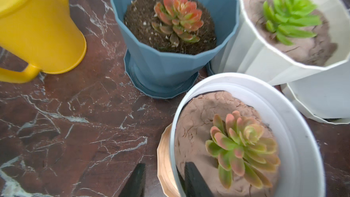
Input: Relative to my fingertips, how far to the side is the pale-soil pot @ (296, 148)? Reply in plain English.
Output: Seen from the wrist camera, the pale-soil pot @ (296, 148) is offset from the fingertips by 12.2 cm right.
Input: How far is the pale-soil pot @ (296, 148) beyond where the jaws currently end, along the gripper axis? Reply in plain English.
Output: Only counting the approach direction, the pale-soil pot @ (296, 148) is forward of the fingertip plane by 2.6 cm.
